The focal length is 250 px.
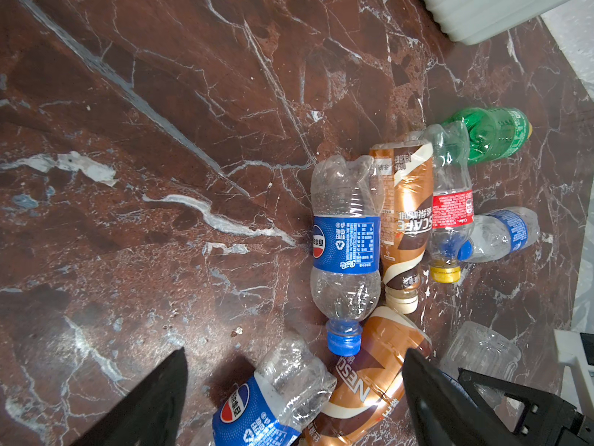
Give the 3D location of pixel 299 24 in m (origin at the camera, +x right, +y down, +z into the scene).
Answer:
(0.002, -0.169, 0.228)

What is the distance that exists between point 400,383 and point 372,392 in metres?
0.027

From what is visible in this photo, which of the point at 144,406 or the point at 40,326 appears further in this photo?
the point at 40,326

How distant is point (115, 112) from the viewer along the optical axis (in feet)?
0.550

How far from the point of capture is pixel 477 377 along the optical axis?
28.4 cm

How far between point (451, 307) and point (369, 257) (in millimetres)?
236

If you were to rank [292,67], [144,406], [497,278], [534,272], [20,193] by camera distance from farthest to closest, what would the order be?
[534,272] → [497,278] → [292,67] → [20,193] → [144,406]

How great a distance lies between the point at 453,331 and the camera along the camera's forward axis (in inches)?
14.07

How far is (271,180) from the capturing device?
8.71 inches

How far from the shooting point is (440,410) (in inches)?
2.80

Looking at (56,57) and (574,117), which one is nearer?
(56,57)

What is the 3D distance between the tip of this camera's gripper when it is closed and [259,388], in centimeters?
11.7

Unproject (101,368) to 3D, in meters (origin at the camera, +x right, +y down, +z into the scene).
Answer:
(-0.133, 0.093, 0.170)

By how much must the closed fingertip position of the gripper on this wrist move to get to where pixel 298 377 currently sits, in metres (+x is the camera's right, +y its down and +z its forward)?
(0.003, 0.057, 0.094)

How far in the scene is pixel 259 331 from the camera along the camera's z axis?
221mm

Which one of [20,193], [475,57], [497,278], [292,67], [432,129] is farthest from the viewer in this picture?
[497,278]

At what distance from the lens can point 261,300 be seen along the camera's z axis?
221 millimetres

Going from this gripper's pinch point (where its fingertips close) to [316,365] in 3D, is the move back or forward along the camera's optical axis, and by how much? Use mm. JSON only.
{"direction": "forward", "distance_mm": 99}

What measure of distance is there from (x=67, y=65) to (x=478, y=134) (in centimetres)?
36.1

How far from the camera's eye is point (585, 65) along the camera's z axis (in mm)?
531

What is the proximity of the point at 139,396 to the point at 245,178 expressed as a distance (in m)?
0.162

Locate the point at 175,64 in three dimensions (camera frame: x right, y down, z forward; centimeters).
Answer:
(-9.0, -10.9, 18.3)

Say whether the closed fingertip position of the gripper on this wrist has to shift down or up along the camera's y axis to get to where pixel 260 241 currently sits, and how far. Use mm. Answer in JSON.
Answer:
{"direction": "up", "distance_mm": 35}

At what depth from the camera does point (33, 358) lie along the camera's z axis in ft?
0.503

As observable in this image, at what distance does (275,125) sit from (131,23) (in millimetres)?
117

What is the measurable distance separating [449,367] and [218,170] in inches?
15.28

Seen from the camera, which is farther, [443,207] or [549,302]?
[549,302]
